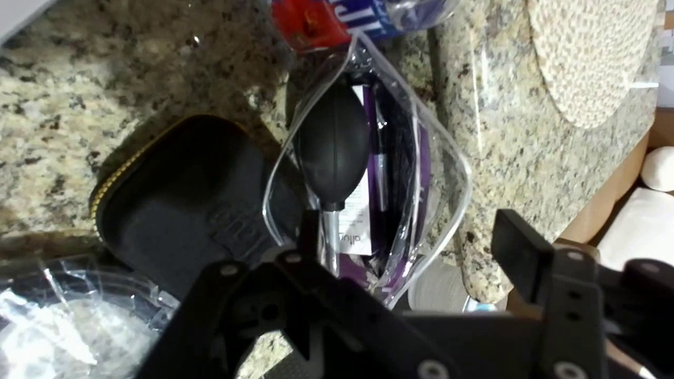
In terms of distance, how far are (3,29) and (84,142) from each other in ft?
0.246

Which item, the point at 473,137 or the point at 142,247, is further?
the point at 473,137

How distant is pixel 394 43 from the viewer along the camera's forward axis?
12.20 inches

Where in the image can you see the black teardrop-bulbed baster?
[334, 153]

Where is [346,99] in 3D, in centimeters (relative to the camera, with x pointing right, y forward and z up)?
(0.5, 25.1, 5.9)

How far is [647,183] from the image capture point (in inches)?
104.09

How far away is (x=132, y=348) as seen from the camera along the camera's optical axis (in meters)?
0.245

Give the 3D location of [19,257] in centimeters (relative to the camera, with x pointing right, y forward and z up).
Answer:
(-17.5, 21.2, -3.7)

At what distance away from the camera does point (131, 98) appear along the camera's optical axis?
0.771ft

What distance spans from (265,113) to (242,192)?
9.1 centimetres

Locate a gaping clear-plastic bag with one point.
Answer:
(467,181)

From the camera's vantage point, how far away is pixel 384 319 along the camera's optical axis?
86 millimetres

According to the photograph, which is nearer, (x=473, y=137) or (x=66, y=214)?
(x=66, y=214)

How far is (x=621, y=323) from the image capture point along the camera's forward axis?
115 mm

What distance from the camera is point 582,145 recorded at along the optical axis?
41.8 centimetres

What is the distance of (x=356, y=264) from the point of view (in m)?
0.313

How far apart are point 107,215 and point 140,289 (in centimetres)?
5.5

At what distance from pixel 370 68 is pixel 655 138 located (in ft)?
10.560
